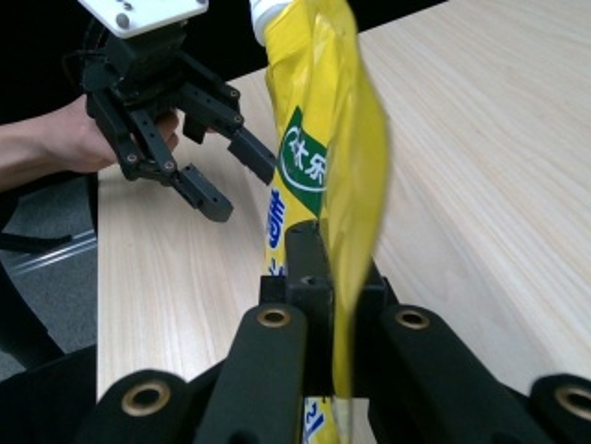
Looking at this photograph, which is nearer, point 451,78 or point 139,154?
point 139,154

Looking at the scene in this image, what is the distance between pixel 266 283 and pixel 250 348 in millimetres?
31

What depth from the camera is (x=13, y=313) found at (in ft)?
1.563

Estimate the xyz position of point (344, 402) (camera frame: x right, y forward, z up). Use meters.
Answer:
(0.010, 0.079, -0.035)

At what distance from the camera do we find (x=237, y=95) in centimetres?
28.9

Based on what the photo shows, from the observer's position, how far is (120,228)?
1.179 ft

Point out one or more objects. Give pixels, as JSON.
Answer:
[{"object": "thin yellow film", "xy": [331, 176]}]

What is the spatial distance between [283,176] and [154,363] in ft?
0.657

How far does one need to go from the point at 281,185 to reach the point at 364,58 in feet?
1.208

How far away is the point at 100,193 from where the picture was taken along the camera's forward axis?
0.396 m

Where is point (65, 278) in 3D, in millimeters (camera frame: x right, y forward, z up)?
(-725, 1223, -177)

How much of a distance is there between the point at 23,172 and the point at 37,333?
0.283 m

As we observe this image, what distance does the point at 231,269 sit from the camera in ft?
1.011

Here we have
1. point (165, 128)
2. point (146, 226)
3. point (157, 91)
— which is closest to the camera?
point (157, 91)

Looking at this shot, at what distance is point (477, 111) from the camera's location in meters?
0.361

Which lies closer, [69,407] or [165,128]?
[165,128]

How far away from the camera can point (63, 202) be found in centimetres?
145.6

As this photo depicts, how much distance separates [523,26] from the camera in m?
0.425
